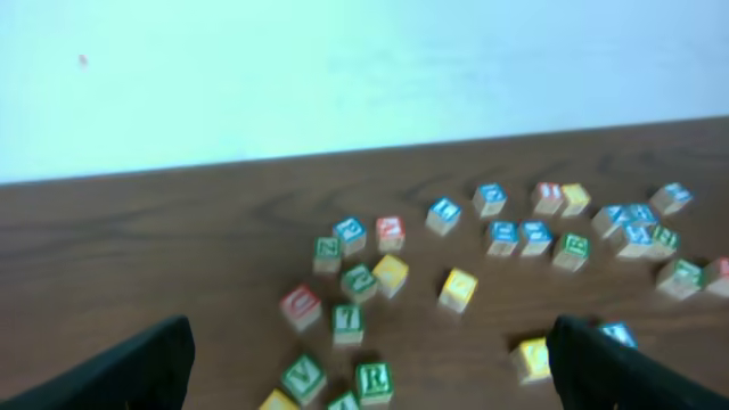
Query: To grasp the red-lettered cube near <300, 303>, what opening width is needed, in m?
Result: roughly 0.034 meters
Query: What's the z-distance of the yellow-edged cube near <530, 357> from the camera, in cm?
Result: roughly 35.7 centimeters
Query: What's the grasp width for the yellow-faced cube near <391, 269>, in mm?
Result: roughly 35 millimeters
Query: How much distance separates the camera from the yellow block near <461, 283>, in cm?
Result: roughly 40.6 centimeters
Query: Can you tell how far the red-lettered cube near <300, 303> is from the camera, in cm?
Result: roughly 38.0 centimeters
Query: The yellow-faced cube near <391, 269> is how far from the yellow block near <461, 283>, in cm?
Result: roughly 7.9 centimeters
